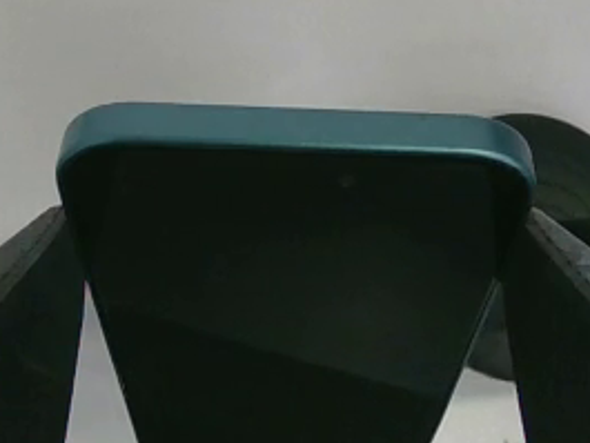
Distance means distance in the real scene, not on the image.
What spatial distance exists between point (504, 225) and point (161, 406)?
84mm

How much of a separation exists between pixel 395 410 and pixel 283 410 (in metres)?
0.023

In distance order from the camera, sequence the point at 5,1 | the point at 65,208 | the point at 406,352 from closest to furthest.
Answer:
the point at 65,208 < the point at 406,352 < the point at 5,1

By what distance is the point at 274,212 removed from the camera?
0.138 metres

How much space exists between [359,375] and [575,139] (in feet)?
0.745

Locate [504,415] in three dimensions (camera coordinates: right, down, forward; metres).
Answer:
(0.086, 0.079, 0.366)

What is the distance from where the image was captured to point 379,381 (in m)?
0.177

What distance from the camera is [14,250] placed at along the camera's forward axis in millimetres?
124

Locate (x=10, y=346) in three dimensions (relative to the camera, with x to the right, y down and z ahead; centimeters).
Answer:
(-3.5, 1.5, 11.0)

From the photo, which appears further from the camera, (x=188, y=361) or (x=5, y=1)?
(x=5, y=1)

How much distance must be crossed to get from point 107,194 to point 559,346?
0.070 metres

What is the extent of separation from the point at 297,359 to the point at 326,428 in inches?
1.06

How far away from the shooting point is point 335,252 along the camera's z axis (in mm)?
146

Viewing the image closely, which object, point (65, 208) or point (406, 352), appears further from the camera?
point (406, 352)

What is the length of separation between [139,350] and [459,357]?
61 mm

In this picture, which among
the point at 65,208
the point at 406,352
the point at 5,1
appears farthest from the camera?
the point at 5,1

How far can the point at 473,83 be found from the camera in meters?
0.375

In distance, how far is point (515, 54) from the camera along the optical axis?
0.380 metres

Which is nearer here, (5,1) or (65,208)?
(65,208)

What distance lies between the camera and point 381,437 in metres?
0.193

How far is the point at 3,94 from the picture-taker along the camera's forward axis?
0.344 m

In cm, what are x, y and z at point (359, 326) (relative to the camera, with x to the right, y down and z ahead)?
(1.2, 1.9, 16.3)

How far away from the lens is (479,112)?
0.375m
